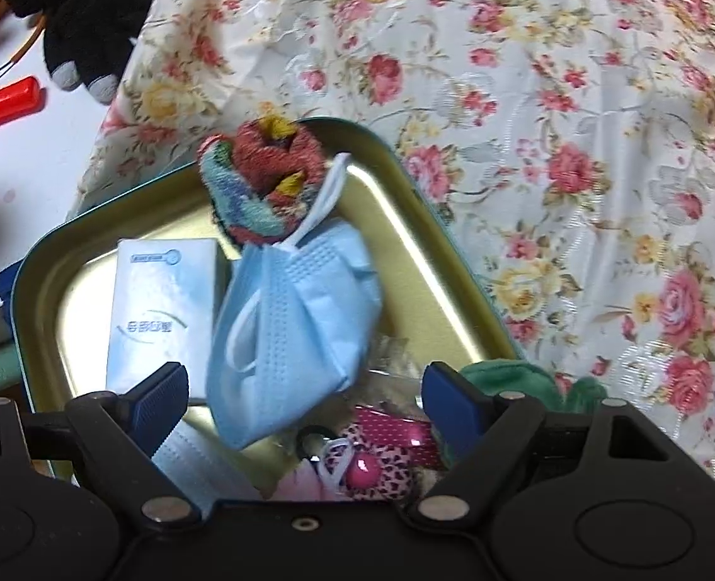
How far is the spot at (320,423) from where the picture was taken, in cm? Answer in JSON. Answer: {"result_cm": 19.1}
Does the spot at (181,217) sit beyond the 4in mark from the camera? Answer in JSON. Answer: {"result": true}
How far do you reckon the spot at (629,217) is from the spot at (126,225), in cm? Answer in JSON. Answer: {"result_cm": 23.3}
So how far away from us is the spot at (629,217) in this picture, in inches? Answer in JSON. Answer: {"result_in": 6.7}
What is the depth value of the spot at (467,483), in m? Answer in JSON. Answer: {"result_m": 0.070}
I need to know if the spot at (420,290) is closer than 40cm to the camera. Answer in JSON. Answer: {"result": true}
